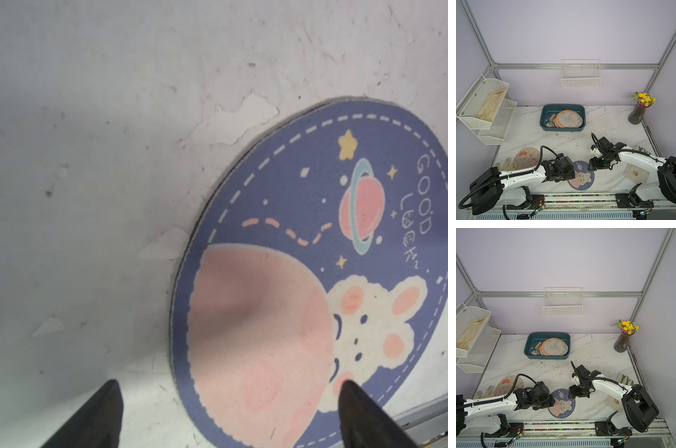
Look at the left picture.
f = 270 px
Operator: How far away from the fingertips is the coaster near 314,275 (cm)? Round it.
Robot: approximately 6 centimeters
